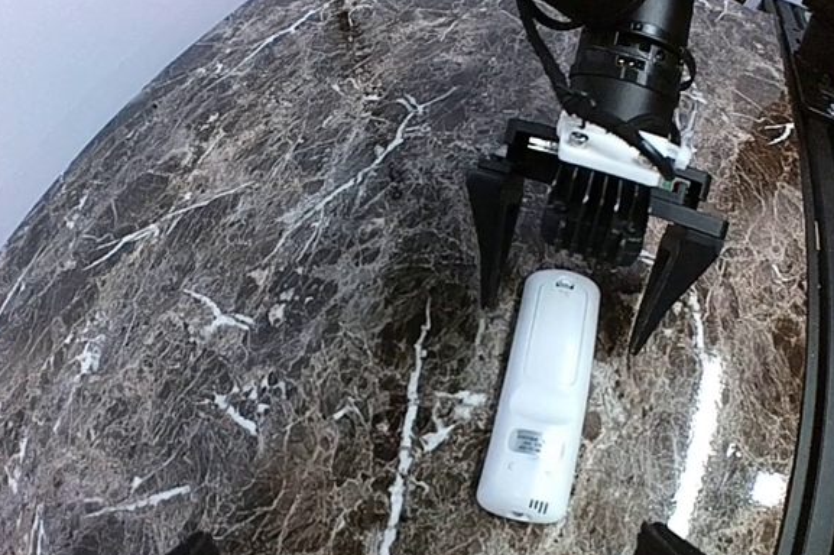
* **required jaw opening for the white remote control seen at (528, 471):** 4.4 centimeters
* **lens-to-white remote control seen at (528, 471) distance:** 22.2 centimeters
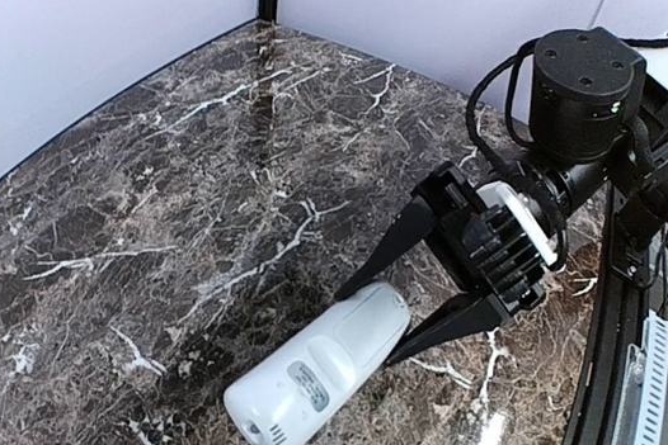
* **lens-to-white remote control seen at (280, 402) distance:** 19.6 centimeters
